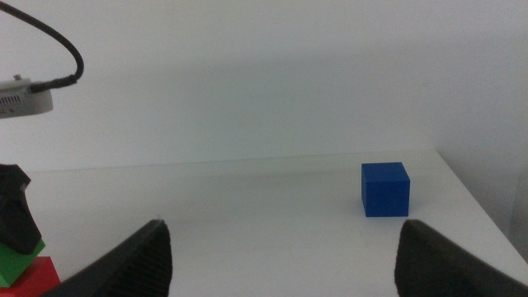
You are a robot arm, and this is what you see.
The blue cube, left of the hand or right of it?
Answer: right
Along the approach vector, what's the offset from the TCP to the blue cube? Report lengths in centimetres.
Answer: about 30.1cm
